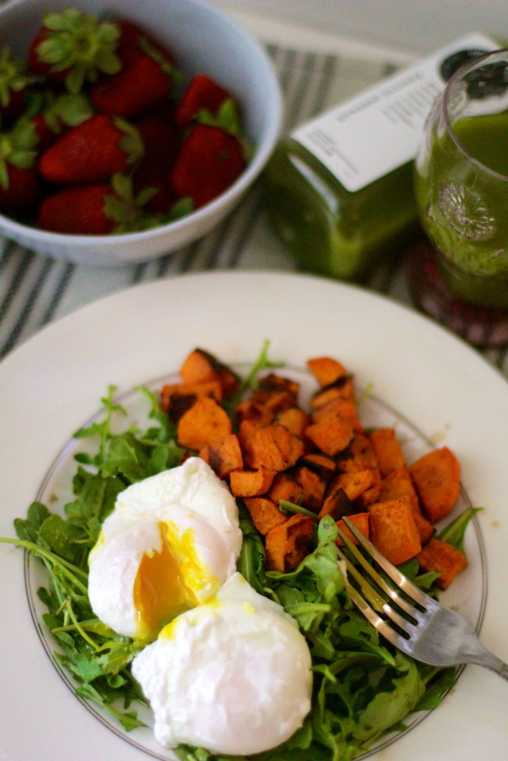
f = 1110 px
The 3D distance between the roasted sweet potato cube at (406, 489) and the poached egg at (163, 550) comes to 105 millimeters.
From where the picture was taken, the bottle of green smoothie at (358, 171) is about 515 millimeters away.
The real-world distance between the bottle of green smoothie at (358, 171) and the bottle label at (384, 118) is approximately 35 millimeters.
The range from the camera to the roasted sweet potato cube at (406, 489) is 464 millimeters.
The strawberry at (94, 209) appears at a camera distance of 504 millimeters.
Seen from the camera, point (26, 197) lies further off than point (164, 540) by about 74 millimeters.
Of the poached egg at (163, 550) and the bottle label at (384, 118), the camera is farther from the bottle label.
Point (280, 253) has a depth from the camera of 566 millimeters.
